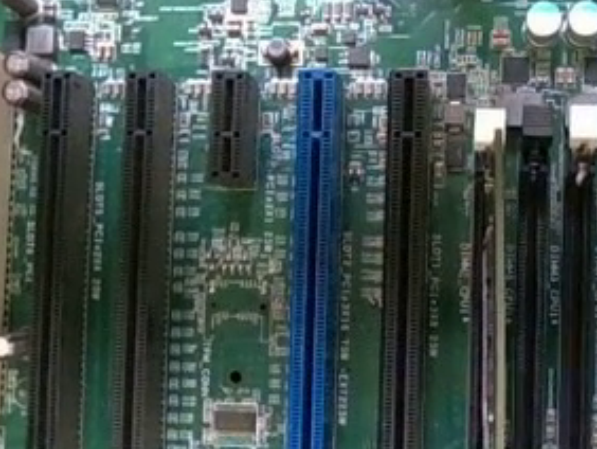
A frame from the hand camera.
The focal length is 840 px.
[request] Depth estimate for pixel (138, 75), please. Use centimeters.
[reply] 20.0 cm
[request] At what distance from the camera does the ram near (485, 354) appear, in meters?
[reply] 0.183 m
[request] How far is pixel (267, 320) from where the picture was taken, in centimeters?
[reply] 19.7 cm
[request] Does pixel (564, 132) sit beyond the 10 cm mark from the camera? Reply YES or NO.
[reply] YES
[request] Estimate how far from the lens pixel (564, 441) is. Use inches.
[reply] 6.9 in
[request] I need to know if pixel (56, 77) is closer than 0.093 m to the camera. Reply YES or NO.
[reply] NO
